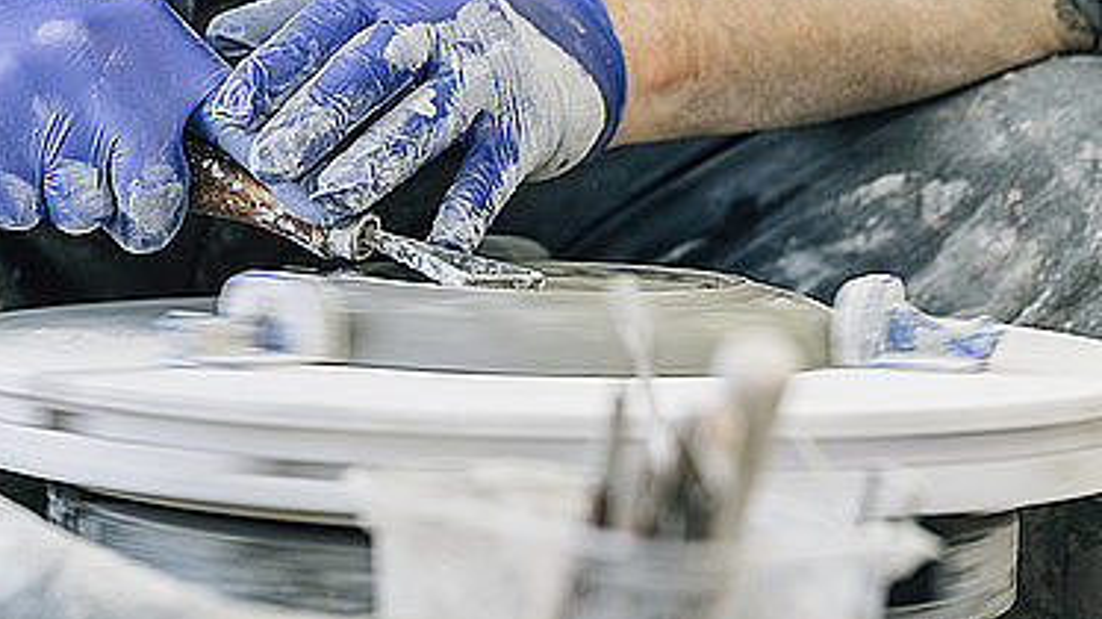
In the comparison between the metal pottery tool located at (343, 240) and the plastic bucket, the closer to the camera is the plastic bucket.
The distance from the camera to the blue nitrile glove located at (419, 86) comes out to 1.3 m.
